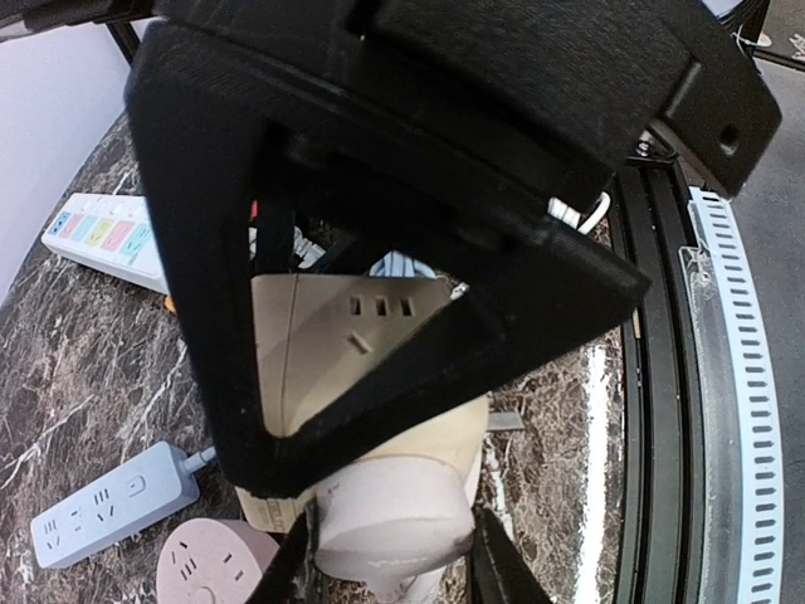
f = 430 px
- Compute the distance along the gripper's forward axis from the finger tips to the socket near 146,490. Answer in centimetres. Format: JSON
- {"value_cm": 10.7}
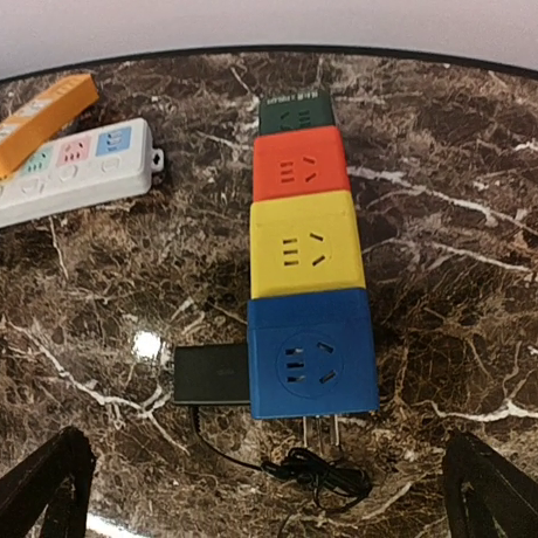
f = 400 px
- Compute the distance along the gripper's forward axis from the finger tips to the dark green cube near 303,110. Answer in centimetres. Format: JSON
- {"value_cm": 24.0}
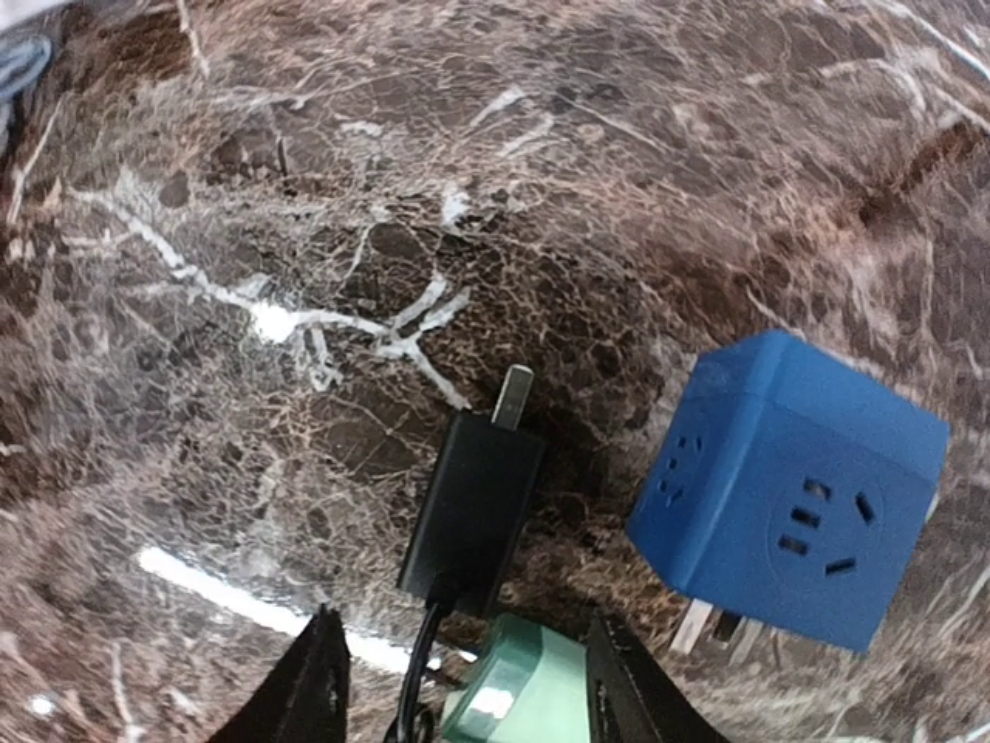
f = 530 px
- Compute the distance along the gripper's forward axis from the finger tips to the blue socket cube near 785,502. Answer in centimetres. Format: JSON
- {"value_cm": 1.2}
